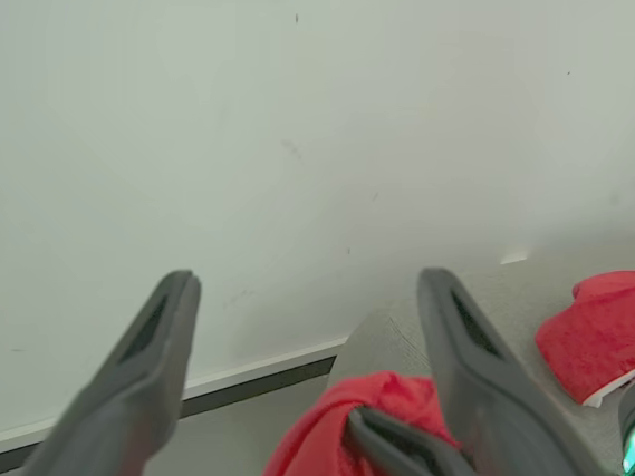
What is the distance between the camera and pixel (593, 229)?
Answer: Approximately 50.3 inches.
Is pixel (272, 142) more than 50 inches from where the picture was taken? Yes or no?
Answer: No.
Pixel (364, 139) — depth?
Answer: Approximately 31.2 inches.
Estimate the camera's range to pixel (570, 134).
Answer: Approximately 42.0 inches.
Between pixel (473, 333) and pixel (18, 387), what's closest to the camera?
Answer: Pixel (473, 333).
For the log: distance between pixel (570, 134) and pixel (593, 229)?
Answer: Approximately 12.3 inches.
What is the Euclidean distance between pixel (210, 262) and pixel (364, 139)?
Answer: Approximately 11.1 inches.
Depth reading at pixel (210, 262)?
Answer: Approximately 29.2 inches.
